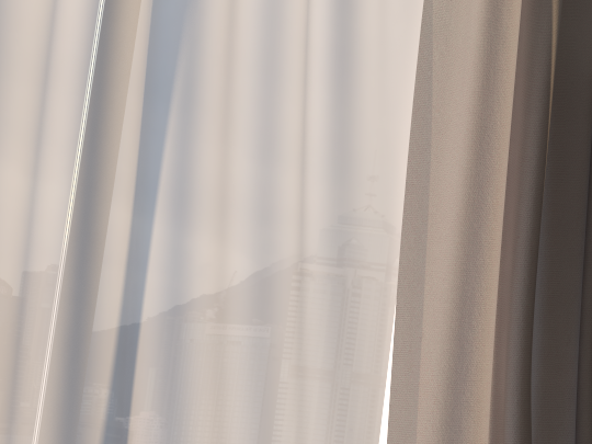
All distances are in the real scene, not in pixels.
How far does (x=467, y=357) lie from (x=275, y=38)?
2.66 feet

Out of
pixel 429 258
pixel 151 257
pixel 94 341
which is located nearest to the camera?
pixel 94 341

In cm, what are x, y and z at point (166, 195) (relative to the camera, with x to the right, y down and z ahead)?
(-25, -5, 202)

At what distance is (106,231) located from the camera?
1896 millimetres

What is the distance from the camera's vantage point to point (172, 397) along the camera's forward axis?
1.99m

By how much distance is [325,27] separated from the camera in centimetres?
215

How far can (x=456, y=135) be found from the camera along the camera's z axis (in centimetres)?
220

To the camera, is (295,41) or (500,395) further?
(500,395)

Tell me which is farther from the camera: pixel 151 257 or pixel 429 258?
pixel 429 258

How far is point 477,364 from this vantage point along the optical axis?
2.13 metres

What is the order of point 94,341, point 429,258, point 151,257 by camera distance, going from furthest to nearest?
point 429,258, point 151,257, point 94,341

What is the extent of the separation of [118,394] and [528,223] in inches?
37.0

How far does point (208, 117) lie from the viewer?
1.99 meters

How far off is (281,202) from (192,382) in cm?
40

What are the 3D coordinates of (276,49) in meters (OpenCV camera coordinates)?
(-0.04, -0.36, 2.06)

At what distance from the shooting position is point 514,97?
2.29 metres

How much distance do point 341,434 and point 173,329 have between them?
0.44 meters

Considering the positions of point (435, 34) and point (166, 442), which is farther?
point (435, 34)

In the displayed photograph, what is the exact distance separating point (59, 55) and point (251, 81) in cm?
37

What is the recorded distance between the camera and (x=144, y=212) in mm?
2002

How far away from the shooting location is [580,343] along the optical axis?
225cm

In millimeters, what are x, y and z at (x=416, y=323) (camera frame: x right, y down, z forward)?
(266, 229, 2160)

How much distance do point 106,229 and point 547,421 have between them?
1.07 metres
